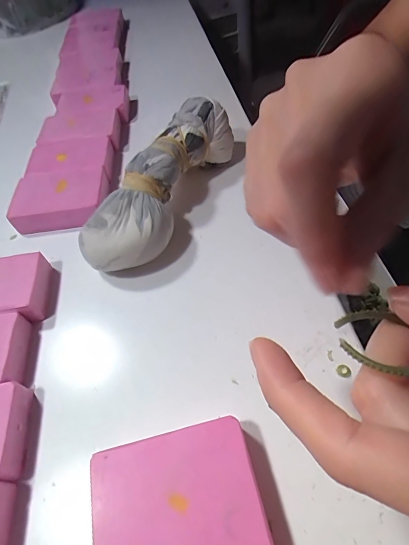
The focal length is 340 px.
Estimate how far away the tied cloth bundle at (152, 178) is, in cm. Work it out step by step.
Edge pixels: (221, 104), (98, 270)
Real size ≈ 14.8 cm
Apparent size = √((221 − 98)² + (270 − 104)²) = 207 px
Distance = focal length × real size / apparent size = 340 × 14.8 / 207 = 24.3 cm
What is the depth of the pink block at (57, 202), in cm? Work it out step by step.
Edge pixels: (9, 204), (108, 192)
Real size ≈ 7.9 cm
Apparent size = √((108 − 9)² + (204 − 192)²) = 100 px
Distance = focal length × real size / apparent size = 340 × 7.9 / 100 = 26.9 cm
